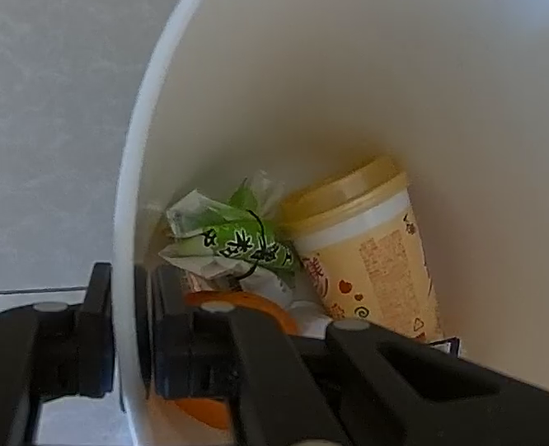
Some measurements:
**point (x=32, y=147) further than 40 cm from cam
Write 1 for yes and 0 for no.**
0

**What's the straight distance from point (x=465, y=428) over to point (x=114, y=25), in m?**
0.343 m.

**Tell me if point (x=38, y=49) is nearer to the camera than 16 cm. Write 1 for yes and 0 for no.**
0

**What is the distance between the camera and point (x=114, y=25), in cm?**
32.5 cm.

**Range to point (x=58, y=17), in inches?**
12.3 in.

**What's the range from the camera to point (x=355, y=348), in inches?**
3.1 in.

